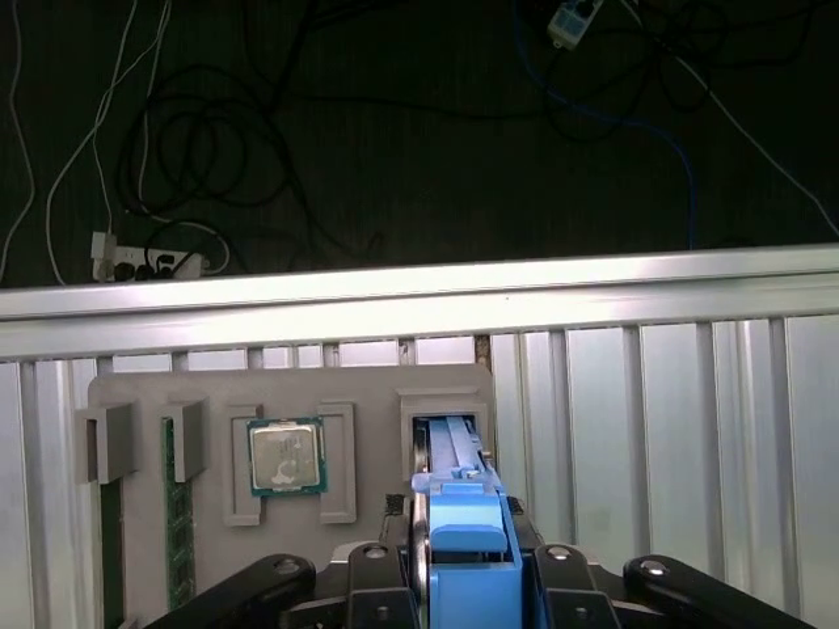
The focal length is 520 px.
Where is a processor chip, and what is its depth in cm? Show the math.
Location: (286, 448)
Edge pixels: (285, 421), (289, 493)
Size in the image = √((289 - 285)² + (493 - 421)²) = 72 px
Physical size ≈ 3.5 cm
Distance from the camera = focal length × physical size / size in the image = 520 × 3.5 / 72 = 25.3 cm
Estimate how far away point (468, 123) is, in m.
1.103
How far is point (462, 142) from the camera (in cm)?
110.2
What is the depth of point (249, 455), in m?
0.254
